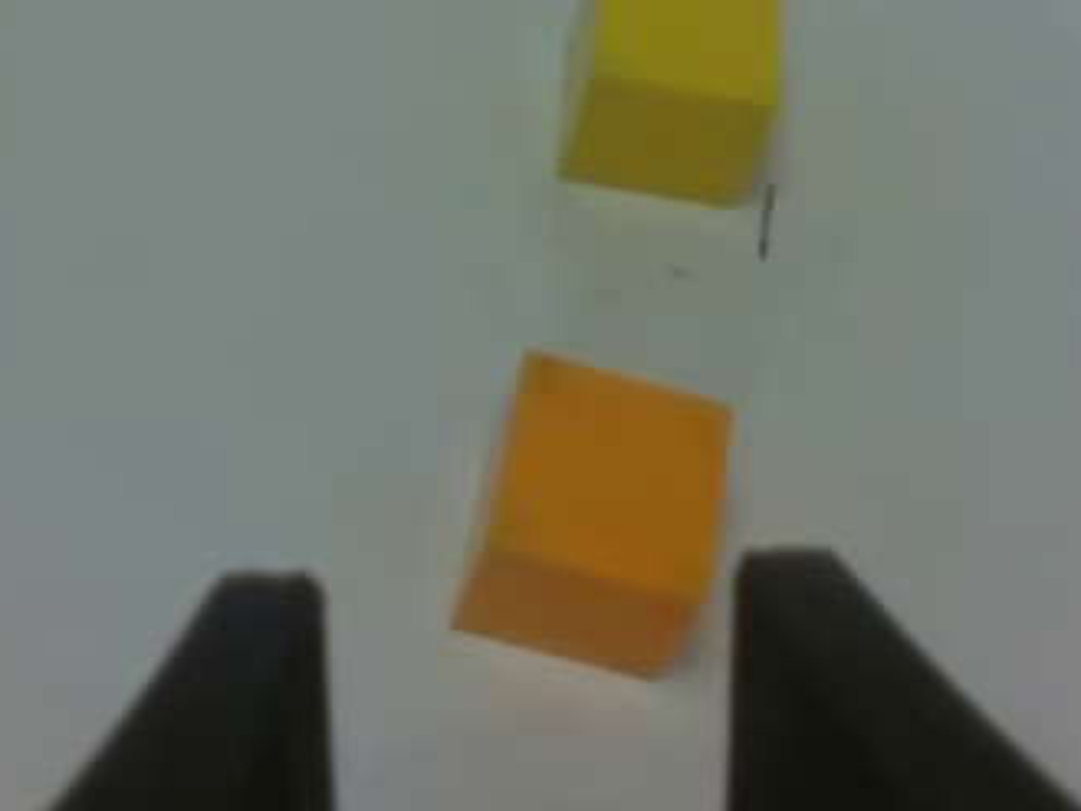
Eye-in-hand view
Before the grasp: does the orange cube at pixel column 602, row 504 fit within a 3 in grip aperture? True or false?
True
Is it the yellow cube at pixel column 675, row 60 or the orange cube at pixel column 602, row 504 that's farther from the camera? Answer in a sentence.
The farther one is the yellow cube.
